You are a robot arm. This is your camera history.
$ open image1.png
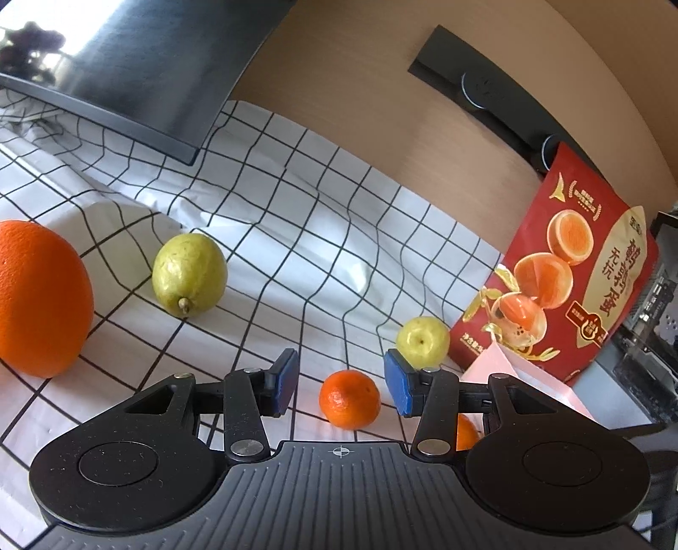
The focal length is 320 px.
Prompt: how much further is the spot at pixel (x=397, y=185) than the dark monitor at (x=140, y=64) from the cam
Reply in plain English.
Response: It's 0.194 m farther away.

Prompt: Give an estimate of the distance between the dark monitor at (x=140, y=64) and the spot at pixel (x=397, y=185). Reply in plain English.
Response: 0.333 m or so.

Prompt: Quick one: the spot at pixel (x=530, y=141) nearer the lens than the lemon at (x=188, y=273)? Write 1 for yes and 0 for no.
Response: 0

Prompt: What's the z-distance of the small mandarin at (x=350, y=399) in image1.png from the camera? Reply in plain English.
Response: Approximately 0.192 m.

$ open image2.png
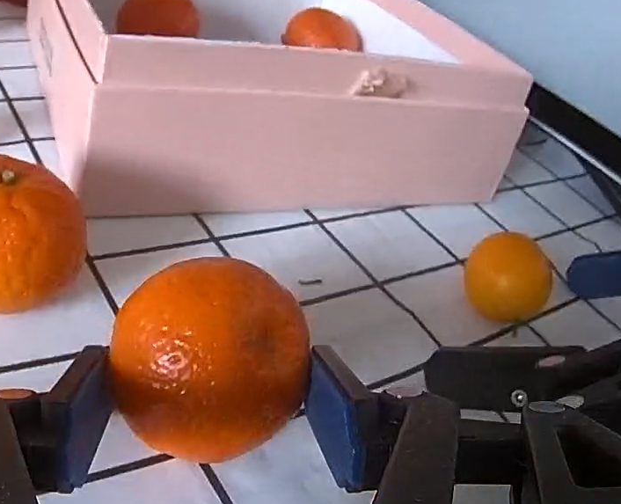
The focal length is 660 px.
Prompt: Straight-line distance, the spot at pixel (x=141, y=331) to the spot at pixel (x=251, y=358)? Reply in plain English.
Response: 0.022 m

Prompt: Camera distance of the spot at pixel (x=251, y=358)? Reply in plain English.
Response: The camera is 0.127 m from the spot at pixel (x=251, y=358).

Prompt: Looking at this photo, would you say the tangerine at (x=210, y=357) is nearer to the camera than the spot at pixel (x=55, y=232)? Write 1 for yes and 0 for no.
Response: 1

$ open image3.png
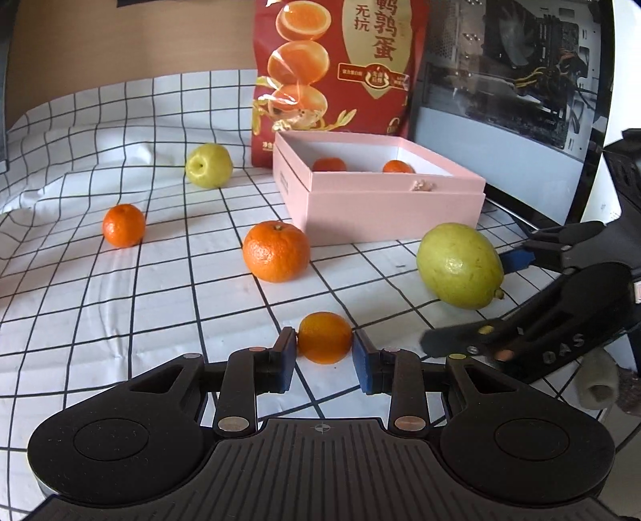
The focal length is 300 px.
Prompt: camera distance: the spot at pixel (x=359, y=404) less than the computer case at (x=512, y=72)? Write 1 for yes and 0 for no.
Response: 1

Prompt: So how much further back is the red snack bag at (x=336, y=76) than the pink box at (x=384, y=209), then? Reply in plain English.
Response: The red snack bag at (x=336, y=76) is 0.104 m farther back.

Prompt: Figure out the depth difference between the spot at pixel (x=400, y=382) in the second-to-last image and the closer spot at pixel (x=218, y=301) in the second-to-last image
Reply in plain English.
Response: My estimate is 0.069 m.

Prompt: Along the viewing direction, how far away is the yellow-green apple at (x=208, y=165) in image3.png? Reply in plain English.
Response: The camera is 0.330 m from the yellow-green apple at (x=208, y=165) in image3.png.

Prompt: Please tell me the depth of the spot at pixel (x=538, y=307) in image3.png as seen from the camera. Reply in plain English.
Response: Estimated at 0.115 m.

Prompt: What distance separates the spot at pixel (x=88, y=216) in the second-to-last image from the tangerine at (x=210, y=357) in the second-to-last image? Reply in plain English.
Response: Somewhere around 0.114 m.

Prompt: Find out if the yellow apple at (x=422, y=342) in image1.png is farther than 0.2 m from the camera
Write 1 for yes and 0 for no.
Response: 1

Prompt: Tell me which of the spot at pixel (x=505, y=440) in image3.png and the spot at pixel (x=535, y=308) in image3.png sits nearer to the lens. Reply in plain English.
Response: It looks like the spot at pixel (x=505, y=440) in image3.png is nearer.

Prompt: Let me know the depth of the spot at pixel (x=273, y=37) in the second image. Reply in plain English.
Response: 0.415 m from the camera.

